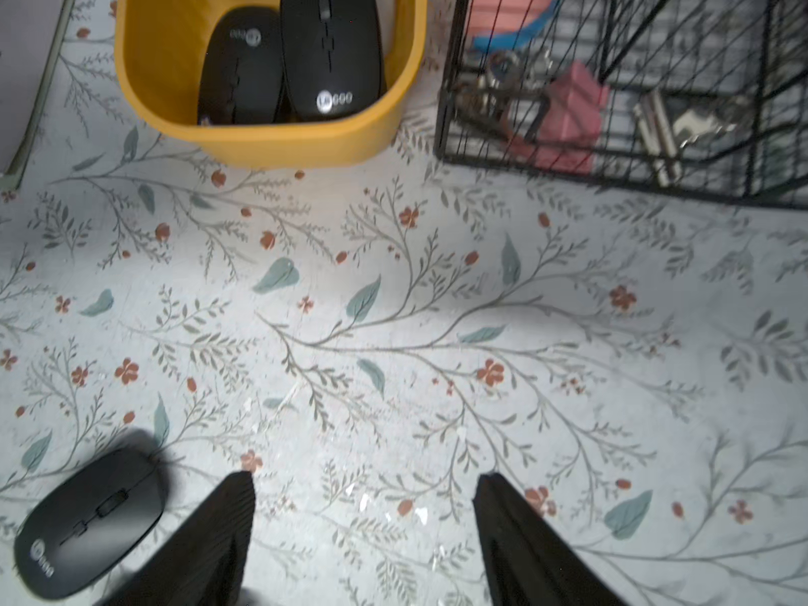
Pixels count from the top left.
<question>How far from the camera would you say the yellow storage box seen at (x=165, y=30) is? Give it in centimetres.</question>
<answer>Close to 20.9 centimetres.</answer>
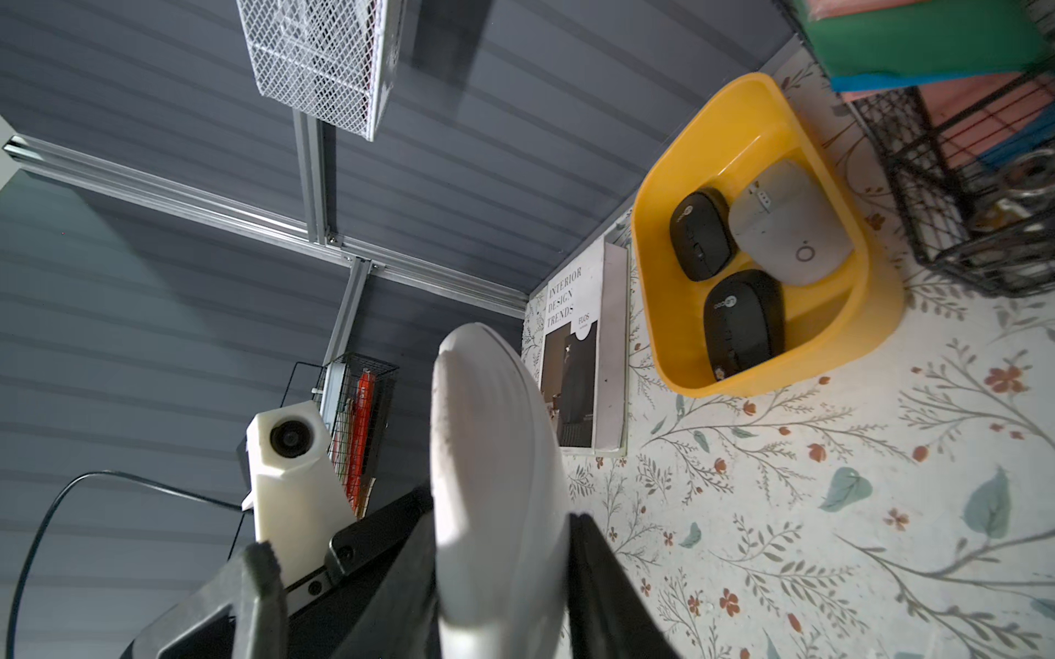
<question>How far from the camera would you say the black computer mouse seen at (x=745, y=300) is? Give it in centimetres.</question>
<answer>Close to 30.1 centimetres.</answer>
